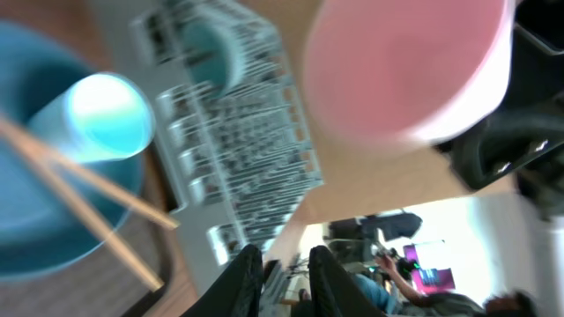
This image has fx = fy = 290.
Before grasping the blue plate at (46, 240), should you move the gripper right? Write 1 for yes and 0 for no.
0
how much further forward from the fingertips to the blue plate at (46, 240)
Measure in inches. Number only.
4.7
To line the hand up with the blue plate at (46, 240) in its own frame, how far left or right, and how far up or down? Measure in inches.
8.2 to the left, 4.0 down
